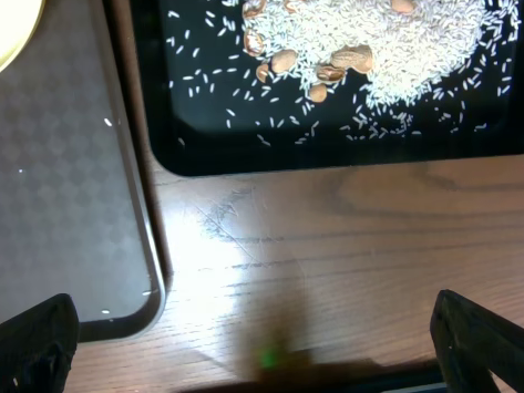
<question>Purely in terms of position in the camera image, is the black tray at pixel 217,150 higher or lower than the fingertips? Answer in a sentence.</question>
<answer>The black tray at pixel 217,150 is higher in the camera image.</answer>
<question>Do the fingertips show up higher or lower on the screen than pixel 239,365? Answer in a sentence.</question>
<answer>The fingertips are higher in the frame.</answer>
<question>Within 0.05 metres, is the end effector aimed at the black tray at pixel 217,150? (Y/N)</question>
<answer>Y</answer>
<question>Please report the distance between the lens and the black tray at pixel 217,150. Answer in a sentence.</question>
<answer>It's 0.272 metres away.</answer>
